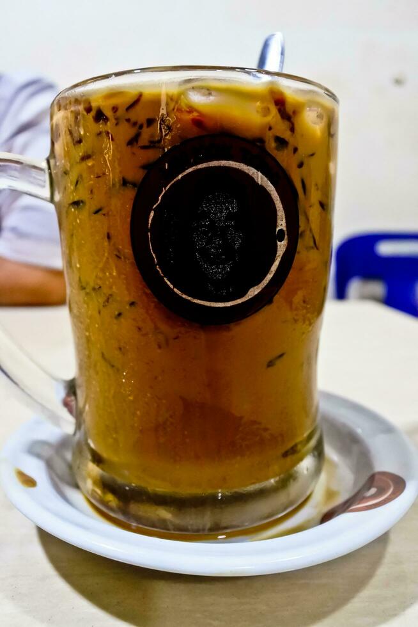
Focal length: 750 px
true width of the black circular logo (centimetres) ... 4.8
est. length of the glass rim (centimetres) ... 7.8
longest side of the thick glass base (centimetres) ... 6.7
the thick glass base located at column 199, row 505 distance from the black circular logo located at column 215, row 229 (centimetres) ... 8.2
